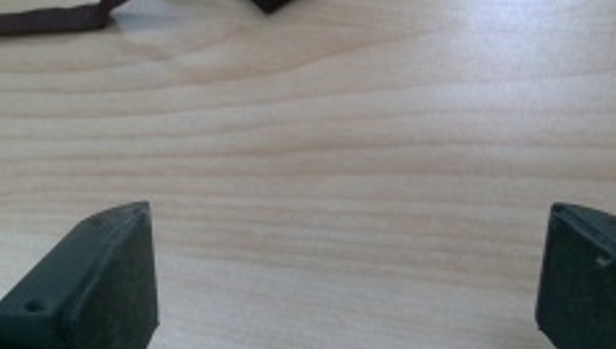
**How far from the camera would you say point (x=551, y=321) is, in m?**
0.107 m.

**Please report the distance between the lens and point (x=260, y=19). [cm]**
18.7 cm.

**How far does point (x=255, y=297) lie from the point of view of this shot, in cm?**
12.6 cm.

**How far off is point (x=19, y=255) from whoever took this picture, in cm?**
14.1 cm.

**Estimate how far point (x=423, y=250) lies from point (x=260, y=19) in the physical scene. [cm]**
9.9 cm.

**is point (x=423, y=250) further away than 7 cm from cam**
Yes.

